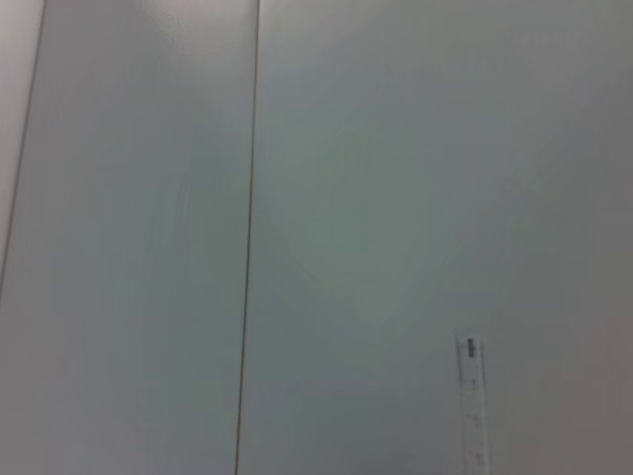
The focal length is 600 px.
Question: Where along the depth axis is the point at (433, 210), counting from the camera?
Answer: 46.2 cm

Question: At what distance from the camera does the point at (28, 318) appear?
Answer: 72.1 cm

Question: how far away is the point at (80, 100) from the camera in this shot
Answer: 78.2 cm

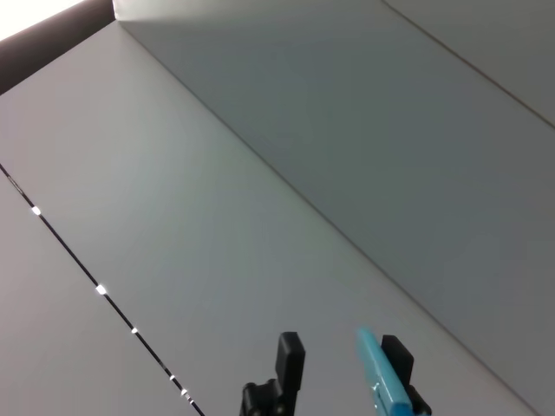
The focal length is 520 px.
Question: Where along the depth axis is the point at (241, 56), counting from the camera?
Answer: 80.1 cm

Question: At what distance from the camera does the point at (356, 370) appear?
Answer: 78.1 cm

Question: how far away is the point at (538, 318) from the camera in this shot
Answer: 64.3 cm

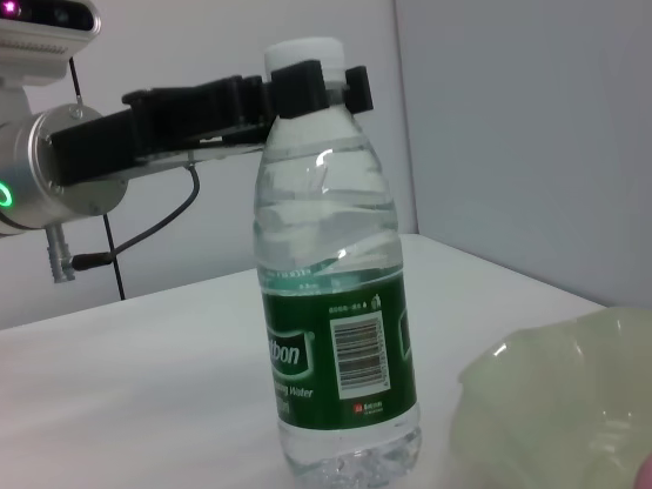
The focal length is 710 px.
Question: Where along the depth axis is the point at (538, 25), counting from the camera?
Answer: 59.9 cm

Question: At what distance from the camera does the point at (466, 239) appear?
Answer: 77.5 cm

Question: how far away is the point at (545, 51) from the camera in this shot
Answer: 59.9 cm

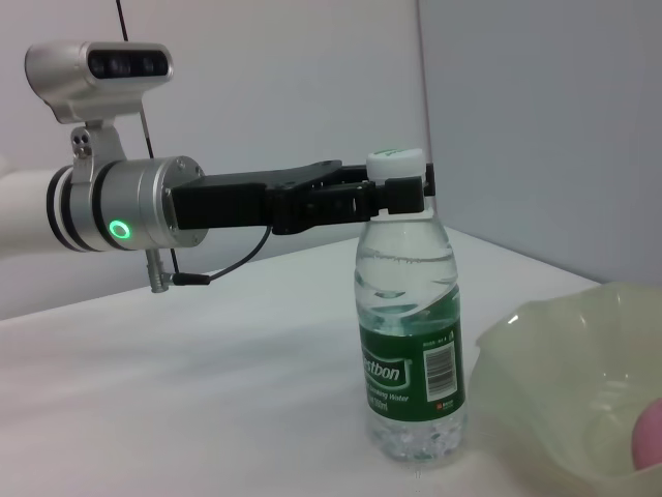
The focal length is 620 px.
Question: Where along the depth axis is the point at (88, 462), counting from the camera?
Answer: 41.2 cm

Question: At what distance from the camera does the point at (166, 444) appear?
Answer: 42.2 cm

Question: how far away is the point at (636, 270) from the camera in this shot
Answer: 56.3 cm

